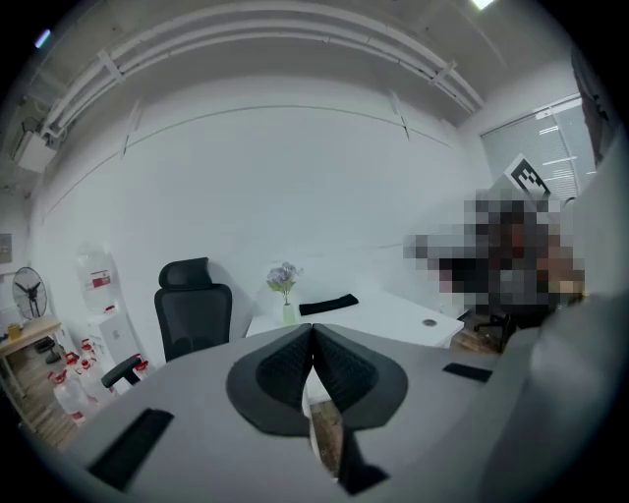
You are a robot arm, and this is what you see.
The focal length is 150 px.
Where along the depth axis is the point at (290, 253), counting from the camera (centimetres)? Somewhere near 86.4 centimetres.
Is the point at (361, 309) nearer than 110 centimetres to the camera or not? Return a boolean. true
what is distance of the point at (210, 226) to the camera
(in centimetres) Approximately 76.0 centimetres.
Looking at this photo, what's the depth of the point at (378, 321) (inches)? Roughly 24.6 inches from the viewpoint.
